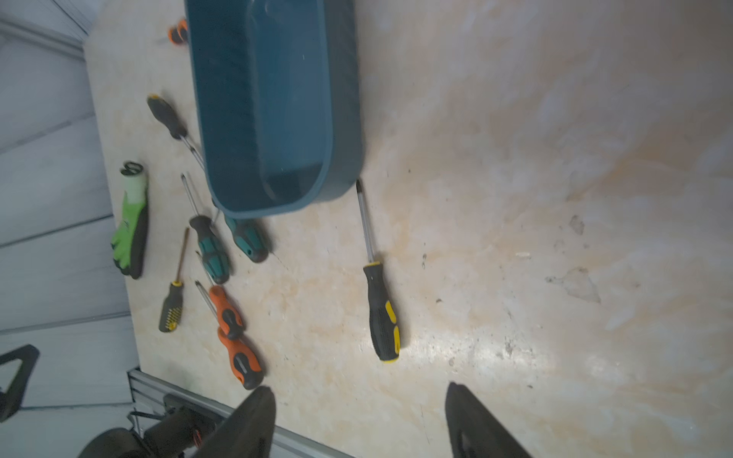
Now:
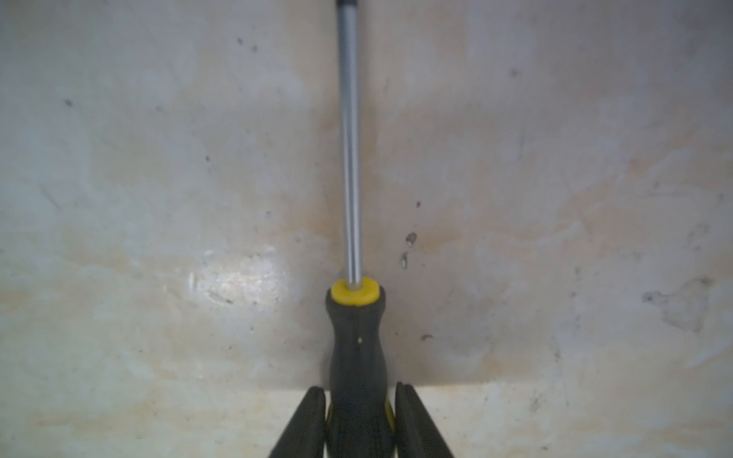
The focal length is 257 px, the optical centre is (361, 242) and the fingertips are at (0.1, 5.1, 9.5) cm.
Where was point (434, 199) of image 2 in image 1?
[430, 241]
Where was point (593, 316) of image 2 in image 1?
[521, 291]
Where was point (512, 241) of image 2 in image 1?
[464, 254]
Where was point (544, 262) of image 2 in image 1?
[482, 263]
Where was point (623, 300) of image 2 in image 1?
[534, 282]
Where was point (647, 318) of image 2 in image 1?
[555, 292]
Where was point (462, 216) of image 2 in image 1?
[441, 246]
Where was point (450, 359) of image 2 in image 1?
[452, 313]
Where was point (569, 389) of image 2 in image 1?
[527, 338]
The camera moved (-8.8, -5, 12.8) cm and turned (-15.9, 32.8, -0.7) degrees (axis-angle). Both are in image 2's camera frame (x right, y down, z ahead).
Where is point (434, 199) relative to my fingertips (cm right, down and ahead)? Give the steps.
In image 1: (430, 241)
Lens distortion: small
Without the rotation = (430, 241) rotated by (15.9, -32.8, 0.7) degrees = (278, 165)
Shift in x = 278 - 434 = -156 px
Pixels from centre = 278 - 361 = -83 px
Depth = (focal length × move right - pixels from centre × move ahead) / shift = (257 × (-8.8) - (-83) × 12.8) / (-156) = (-2261.6 - (-1062.4)) / (-156) = -1199.2 / (-156) = 7.7 cm
Right of the camera = (x - centre x) × depth / focal length = (434 - 361) × 7.7 / 257 = 2.2 cm
Down from the camera = (y - centre y) × depth / focal length = (199 - 242) × 7.7 / 257 = -1.3 cm
Offset = (right, down, depth) - fingertips = (2.2, -1.3, 7.7) - (0.1, 5.1, 9.5) = (2.1, -6.4, -1.8) cm
Would closing now pinch that exact spot? no
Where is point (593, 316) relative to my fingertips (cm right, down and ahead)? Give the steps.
In image 1: (521, 291)
Lens distortion: small
Without the rotation = (521, 291) rotated by (15.9, -32.8, 0.7) degrees = (355, 216)
Shift in x = 355 - 593 = -238 px
Pixels from centre = 355 - 361 = -6 px
Depth = (focal length × move right - pixels from centre × move ahead) / shift = (257 × (-8.8) - (-6) × 12.8) / (-238) = (-2261.6 - (-76.8)) / (-238) = -2184.8 / (-238) = 9.2 cm
Right of the camera ≈ 8.3 cm
Down from the camera ≈ 2.4 cm
Offset = (right, down, depth) - fingertips = (8.3, 2.4, 9.2) - (0.1, 5.1, 9.5) = (8.2, -2.7, -0.3) cm
Would closing now pinch that exact spot? no
